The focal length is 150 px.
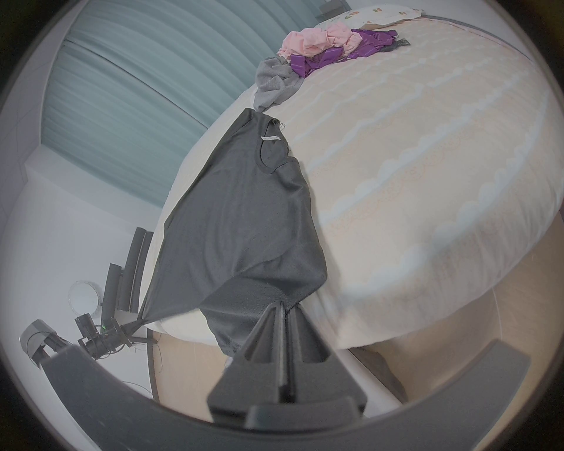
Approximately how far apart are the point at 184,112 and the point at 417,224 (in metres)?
1.89

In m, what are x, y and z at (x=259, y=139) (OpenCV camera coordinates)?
(-0.044, -0.173, 0.277)

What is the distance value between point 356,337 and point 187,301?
0.28 meters

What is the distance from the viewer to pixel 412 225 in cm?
10.0

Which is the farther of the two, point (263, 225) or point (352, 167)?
point (263, 225)

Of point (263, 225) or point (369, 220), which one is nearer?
point (369, 220)

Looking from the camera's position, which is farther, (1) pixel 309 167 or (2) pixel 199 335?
(2) pixel 199 335

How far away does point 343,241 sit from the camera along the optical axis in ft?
0.43

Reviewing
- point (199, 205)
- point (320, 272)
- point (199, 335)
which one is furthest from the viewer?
point (199, 205)

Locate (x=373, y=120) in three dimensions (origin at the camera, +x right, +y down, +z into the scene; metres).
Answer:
(0.117, -0.133, 0.152)

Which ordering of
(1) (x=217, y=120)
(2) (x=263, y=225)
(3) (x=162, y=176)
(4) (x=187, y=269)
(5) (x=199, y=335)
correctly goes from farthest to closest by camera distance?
(3) (x=162, y=176), (1) (x=217, y=120), (4) (x=187, y=269), (5) (x=199, y=335), (2) (x=263, y=225)

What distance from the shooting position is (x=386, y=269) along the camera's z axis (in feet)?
0.34

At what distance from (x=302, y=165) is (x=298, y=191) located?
0.06 meters

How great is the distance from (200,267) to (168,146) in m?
1.91

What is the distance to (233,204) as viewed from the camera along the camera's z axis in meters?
0.25

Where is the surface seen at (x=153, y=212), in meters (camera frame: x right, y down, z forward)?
(-2.178, -0.225, 2.102)

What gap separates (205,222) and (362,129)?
1.026 feet

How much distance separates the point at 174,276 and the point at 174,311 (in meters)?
0.09

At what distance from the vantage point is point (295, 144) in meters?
0.23

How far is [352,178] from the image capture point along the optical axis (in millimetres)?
147

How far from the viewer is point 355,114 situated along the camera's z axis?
17.3 cm

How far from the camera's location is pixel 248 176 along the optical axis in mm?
253

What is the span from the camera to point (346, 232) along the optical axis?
0.439ft
